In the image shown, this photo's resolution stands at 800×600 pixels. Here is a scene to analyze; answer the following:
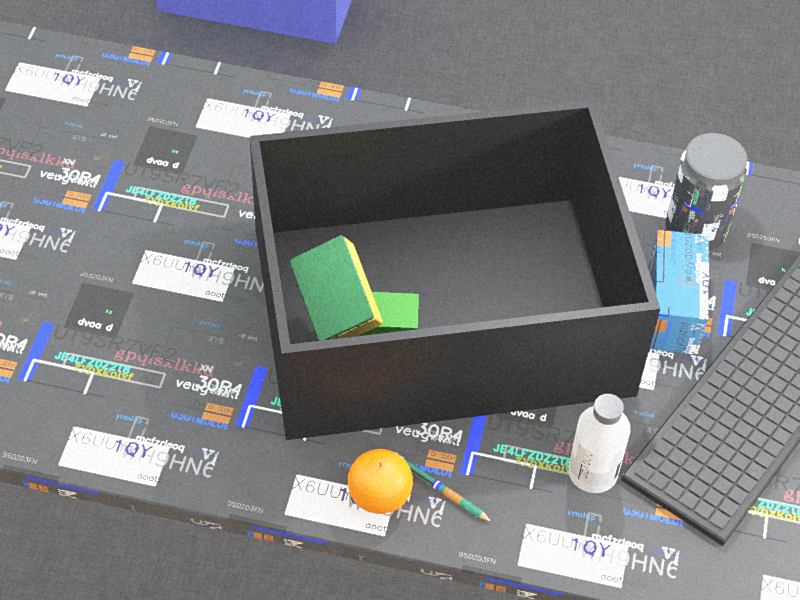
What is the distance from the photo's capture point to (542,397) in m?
1.841

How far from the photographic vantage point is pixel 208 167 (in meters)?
2.055

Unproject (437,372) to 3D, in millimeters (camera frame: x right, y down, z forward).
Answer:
(40, 77, 1765)

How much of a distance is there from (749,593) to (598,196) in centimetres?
48.0

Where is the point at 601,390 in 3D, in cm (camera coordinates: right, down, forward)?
(22.5, 10.1, 185.0)

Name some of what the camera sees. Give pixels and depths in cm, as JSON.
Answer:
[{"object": "pen", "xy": [446, 491], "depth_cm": 178.4}, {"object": "box", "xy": [680, 290], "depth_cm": 187.4}]

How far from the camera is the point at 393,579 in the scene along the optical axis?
8.957 ft

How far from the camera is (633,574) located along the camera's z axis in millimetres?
1741

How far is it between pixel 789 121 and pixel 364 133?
1713 millimetres

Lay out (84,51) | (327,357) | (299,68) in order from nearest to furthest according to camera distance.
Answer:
(327,357), (84,51), (299,68)

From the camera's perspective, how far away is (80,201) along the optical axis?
201.7cm

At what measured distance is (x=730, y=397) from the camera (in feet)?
6.090

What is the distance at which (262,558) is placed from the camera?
2746 mm

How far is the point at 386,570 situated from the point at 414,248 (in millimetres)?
911

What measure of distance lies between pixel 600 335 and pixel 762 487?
0.247 m

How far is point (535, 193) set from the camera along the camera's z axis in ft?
6.612

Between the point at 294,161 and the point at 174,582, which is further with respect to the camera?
the point at 174,582

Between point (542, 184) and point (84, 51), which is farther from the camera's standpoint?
point (84, 51)
